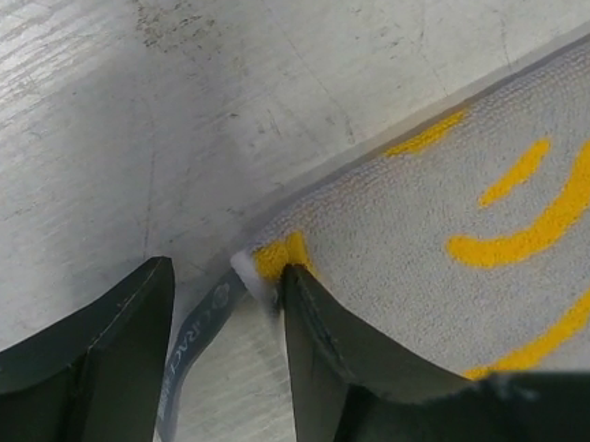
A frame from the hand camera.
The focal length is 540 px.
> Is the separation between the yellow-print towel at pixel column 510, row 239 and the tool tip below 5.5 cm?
No
